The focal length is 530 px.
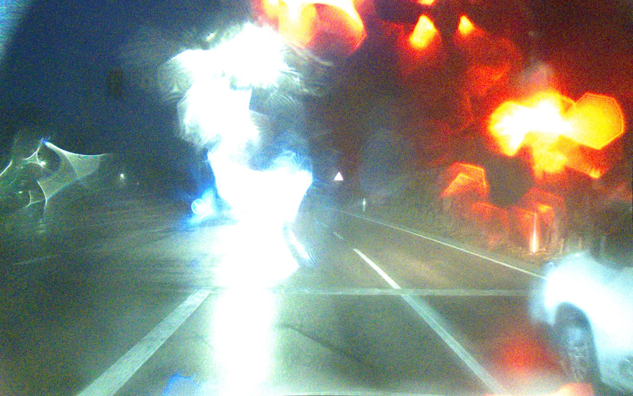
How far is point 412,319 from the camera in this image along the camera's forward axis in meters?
6.84

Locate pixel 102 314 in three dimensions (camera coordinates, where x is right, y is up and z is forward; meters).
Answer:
(-2.79, -1.45, 6.76)

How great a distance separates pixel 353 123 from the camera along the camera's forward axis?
49873mm

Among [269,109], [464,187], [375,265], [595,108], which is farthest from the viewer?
[269,109]

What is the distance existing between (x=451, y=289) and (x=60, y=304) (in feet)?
18.9

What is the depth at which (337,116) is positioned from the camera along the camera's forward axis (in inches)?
1967

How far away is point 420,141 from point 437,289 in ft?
97.3

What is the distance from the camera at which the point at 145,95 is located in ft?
78.6

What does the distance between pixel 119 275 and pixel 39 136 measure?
54.1ft

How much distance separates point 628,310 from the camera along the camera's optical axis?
11.9 feet

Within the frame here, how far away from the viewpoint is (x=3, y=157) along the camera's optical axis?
889 inches

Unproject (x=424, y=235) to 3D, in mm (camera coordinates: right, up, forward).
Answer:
(3796, -1412, 19591)

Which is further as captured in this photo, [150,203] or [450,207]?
[150,203]

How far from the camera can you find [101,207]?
42.8 meters

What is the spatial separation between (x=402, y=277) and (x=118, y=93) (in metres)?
18.4

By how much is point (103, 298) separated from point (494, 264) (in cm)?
828

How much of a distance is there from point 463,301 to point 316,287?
2.25m

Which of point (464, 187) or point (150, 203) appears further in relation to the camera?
point (150, 203)

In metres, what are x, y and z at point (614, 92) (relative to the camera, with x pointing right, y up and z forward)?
(9.23, 3.08, 16.77)

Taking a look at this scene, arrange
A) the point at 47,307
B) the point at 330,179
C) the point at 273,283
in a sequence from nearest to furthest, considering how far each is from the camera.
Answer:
the point at 47,307 < the point at 273,283 < the point at 330,179

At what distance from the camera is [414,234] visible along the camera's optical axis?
19447 mm

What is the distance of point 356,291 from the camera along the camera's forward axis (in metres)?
8.39

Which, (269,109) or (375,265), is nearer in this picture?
(375,265)
